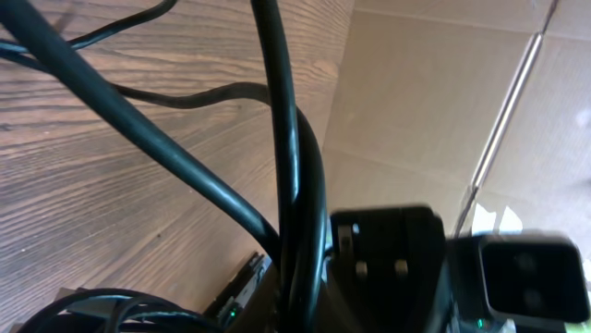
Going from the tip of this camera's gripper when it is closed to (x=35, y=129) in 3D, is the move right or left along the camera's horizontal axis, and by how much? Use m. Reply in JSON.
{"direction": "left", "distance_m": 0.145}

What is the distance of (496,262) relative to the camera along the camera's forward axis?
162 mm

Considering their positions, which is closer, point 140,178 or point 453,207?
point 140,178

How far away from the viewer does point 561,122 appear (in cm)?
70.5

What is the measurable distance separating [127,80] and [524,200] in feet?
3.054

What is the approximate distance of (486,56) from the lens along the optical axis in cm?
71.6

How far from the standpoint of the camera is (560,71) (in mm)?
677

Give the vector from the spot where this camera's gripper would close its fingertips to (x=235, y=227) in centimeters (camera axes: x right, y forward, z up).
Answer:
(-9.4, 37.5, -6.0)

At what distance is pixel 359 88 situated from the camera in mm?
839

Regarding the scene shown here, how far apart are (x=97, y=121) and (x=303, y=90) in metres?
0.435

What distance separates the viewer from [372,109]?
84.4 cm

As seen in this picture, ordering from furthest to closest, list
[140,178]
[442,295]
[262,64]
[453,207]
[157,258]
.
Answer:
1. [453,207]
2. [262,64]
3. [157,258]
4. [140,178]
5. [442,295]

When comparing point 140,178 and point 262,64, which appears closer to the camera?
point 140,178

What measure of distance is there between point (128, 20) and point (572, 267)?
0.294m

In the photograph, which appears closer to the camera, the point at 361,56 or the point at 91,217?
the point at 91,217

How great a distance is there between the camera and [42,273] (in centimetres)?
19.5

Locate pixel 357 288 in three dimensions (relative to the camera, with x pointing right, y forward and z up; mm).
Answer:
(34, 167, -68)

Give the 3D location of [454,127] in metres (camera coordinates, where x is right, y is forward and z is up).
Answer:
(0.416, 0.786, 0.104)

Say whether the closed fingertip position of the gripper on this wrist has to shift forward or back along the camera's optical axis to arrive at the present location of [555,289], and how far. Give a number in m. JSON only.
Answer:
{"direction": "forward", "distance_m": 0.053}

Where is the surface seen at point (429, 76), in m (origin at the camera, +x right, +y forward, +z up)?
(0.343, 0.769, 0.233)

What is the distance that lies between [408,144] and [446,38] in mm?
281

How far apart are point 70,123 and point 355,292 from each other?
0.198m

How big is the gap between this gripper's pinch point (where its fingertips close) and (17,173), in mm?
171

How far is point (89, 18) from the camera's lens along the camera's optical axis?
0.577 ft

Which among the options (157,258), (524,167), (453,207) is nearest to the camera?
(157,258)

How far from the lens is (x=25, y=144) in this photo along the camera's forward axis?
164 millimetres

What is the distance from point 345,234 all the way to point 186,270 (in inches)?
10.06
